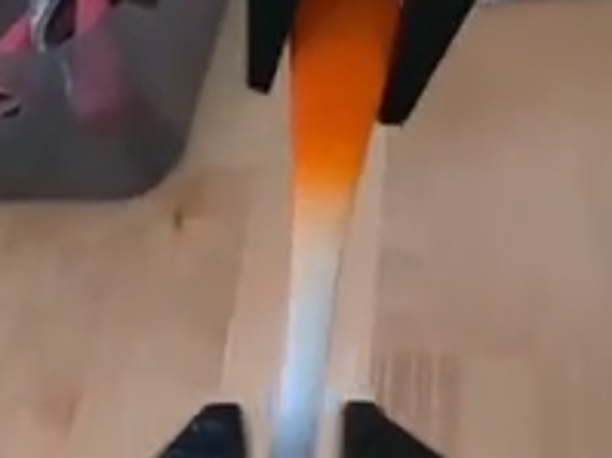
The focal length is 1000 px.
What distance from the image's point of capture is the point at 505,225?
1.077ft

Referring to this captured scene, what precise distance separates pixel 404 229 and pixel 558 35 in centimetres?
9.8

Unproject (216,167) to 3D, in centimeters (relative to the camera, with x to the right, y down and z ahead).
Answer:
(-3.4, -2.2, 36.9)

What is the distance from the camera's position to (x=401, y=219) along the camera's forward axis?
338 mm

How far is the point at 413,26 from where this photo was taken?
0.150m

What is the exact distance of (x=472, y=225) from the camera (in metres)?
0.331

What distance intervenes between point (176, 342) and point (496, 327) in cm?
10.1

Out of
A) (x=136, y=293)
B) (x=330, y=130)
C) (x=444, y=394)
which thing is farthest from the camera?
(x=136, y=293)

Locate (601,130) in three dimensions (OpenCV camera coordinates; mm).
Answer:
(96, -32, 344)

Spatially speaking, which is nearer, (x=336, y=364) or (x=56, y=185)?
(x=336, y=364)

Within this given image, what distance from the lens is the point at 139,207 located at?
0.364 m

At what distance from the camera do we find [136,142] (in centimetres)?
35.1

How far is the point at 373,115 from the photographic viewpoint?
0.484 feet

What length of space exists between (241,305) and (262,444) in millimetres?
52

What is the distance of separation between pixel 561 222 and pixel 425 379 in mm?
69

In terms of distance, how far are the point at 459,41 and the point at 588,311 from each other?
0.126 m

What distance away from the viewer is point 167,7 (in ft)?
1.132

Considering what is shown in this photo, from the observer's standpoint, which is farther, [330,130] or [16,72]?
[16,72]

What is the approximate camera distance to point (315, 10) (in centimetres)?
15.5

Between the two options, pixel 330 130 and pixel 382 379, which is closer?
pixel 330 130

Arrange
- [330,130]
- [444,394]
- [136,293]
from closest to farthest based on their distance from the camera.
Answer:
[330,130] < [444,394] < [136,293]

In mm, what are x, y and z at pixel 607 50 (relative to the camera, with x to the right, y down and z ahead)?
(103, -62, 366)

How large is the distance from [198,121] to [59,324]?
0.320 feet
